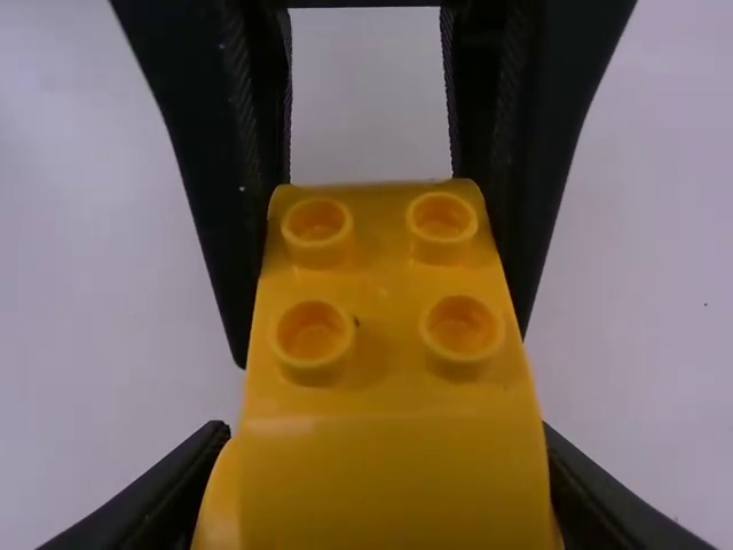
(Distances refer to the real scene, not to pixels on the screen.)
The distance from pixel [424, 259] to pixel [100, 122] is 16 centimeters.
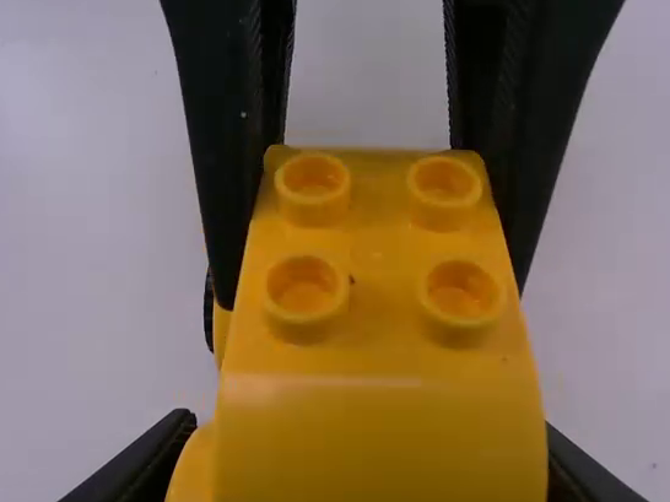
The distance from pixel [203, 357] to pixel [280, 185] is 6 centimeters.
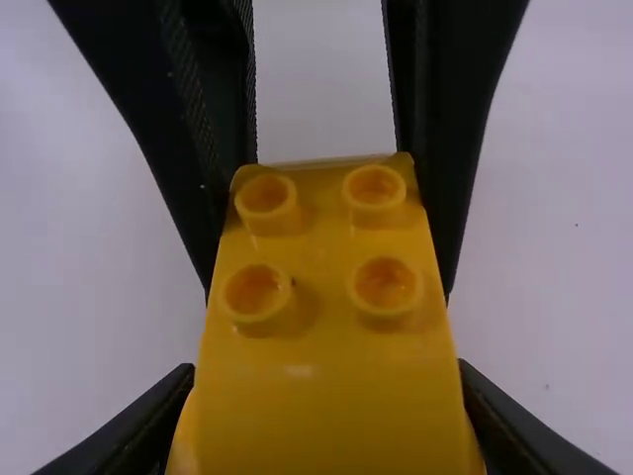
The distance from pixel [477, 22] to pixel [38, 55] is 22 centimeters.
